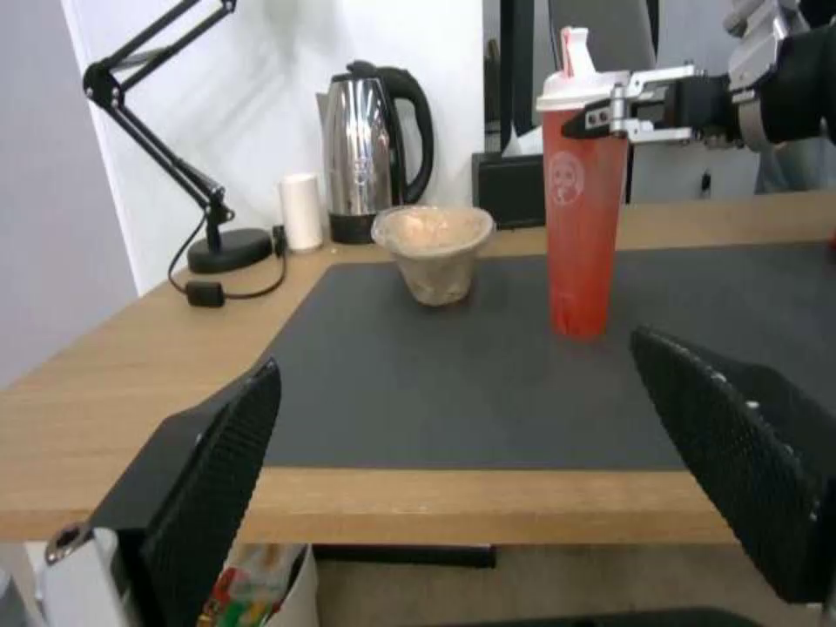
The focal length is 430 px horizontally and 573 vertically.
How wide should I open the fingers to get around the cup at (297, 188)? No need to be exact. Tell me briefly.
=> My estimate is 6 cm.
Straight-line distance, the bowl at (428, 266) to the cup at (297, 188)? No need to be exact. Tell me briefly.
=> Around 36 cm, point to point.
